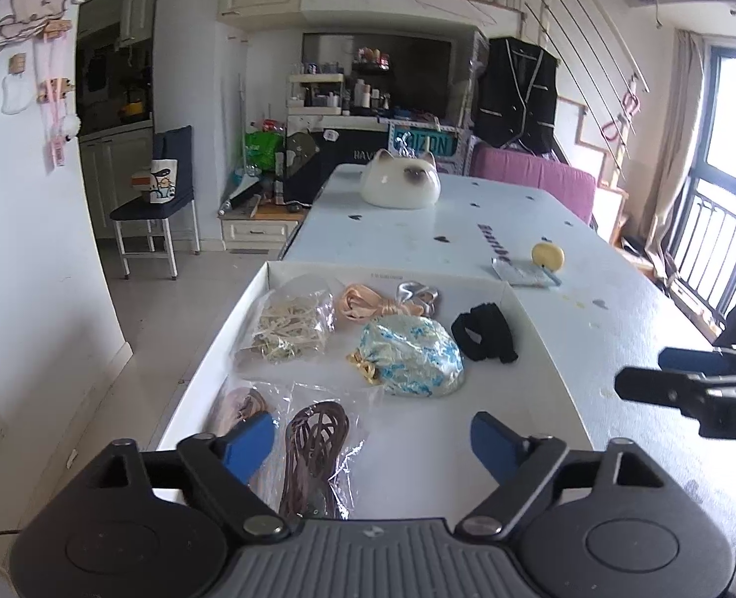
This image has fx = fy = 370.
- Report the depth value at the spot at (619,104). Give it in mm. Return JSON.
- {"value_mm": 1647}
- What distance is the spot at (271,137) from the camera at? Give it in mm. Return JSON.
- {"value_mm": 2143}
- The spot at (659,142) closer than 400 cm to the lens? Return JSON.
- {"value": true}
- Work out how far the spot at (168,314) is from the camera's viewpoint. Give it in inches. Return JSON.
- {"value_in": 64.2}
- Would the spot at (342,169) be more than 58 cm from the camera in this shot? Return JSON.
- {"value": true}
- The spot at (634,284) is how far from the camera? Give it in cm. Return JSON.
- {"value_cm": 56.2}
